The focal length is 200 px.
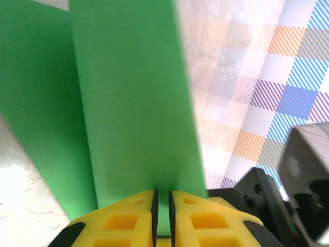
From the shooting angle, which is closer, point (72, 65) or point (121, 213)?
point (121, 213)

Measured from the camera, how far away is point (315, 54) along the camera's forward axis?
0.576 meters

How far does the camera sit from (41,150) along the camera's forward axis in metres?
0.099

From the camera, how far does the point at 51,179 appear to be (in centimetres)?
10.9

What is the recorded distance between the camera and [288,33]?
1.993 feet

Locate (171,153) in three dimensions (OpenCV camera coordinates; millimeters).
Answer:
(4, 12, 84)

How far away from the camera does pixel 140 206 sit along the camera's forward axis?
0.239ft

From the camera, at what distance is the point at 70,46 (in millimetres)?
91

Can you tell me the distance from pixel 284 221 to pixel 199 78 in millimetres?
163

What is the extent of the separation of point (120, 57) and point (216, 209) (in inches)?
2.47

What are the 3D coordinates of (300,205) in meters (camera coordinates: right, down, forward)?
(0.069, 0.040, 0.098)

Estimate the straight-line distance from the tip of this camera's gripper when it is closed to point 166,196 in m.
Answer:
0.002

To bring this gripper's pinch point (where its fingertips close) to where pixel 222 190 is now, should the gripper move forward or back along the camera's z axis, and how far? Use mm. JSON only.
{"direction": "forward", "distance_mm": 38}

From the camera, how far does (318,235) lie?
8.9 centimetres

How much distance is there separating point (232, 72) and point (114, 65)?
0.309 metres

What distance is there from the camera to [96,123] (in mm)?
83

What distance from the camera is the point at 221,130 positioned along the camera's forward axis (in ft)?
1.340

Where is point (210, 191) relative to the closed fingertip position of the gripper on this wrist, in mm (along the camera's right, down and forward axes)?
(31, 8, 36)

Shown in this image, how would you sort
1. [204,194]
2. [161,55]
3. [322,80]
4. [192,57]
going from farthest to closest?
[322,80] → [192,57] → [204,194] → [161,55]

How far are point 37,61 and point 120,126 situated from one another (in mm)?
44

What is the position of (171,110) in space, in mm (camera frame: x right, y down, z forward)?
(4, -5, 77)

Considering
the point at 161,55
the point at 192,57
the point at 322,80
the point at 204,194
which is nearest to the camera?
the point at 161,55

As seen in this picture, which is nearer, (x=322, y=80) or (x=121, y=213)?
(x=121, y=213)

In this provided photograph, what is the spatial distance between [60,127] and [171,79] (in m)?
0.066

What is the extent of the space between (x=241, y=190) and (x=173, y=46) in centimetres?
12.4

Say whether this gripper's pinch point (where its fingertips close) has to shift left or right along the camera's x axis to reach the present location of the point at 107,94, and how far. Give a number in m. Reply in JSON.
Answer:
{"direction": "left", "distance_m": 0.021}

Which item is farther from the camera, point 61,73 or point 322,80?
point 322,80
